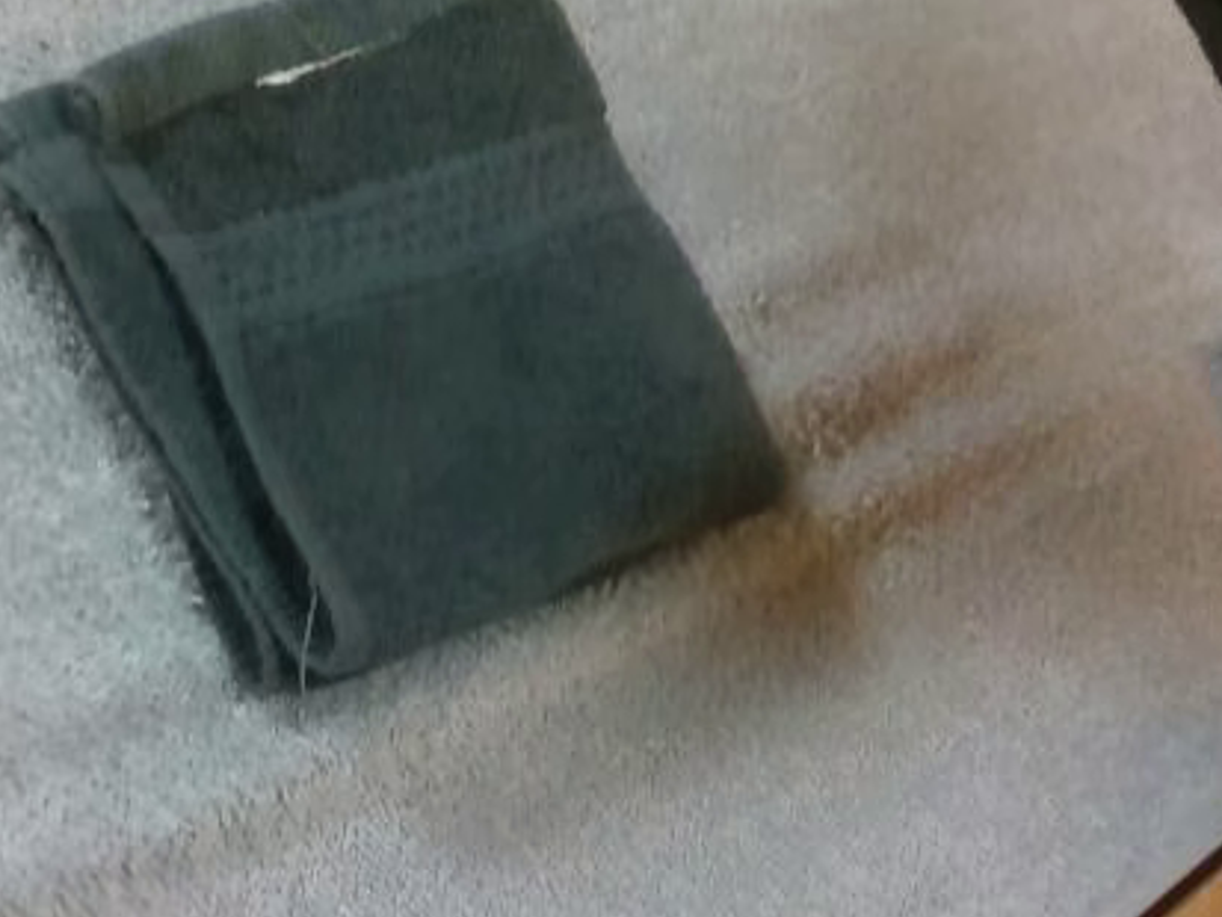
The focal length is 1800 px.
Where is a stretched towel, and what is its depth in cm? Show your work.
Position in the image: (412, 344)
Endpoints: (243, 13), (531, 603)
Size in pixels = √((531 − 243)² + (603 − 13)²) = 657 px
Real size ≈ 14.7 cm
Distance = focal length × real size / size in pixels = 1800 × 14.7 / 657 = 40.3 cm
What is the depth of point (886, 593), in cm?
48.1
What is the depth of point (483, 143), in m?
0.425
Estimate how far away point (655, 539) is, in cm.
42.3
